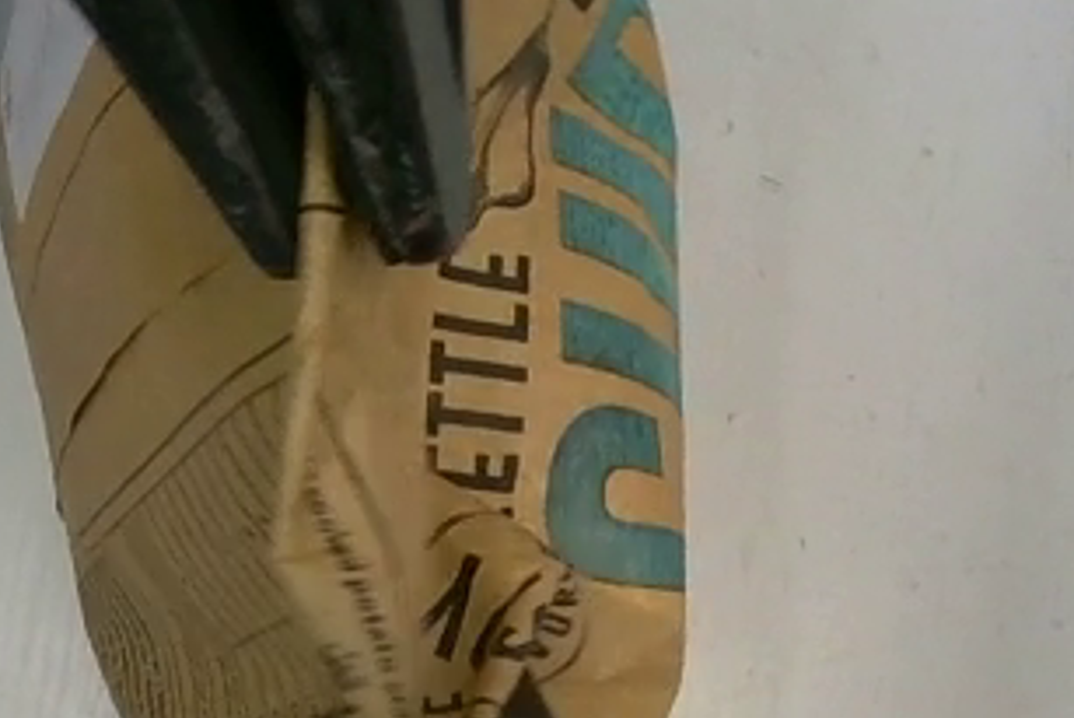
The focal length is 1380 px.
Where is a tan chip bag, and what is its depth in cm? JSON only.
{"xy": [369, 488], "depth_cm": 11.2}
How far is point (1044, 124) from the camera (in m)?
0.38
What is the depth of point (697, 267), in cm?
36.5
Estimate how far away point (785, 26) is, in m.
0.38
